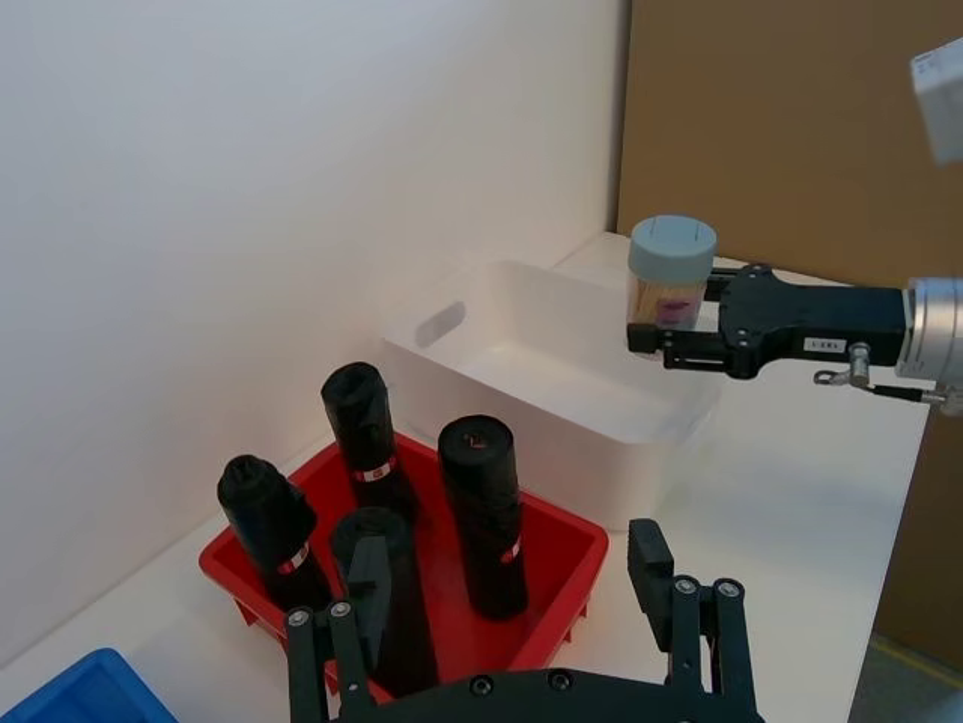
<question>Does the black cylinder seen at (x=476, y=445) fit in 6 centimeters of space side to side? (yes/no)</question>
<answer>yes</answer>
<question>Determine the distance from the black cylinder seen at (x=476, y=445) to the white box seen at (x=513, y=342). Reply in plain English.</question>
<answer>That's roughly 35.9 centimeters.</answer>
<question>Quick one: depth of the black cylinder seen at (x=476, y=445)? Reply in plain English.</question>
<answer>It's 36.1 centimeters away.</answer>
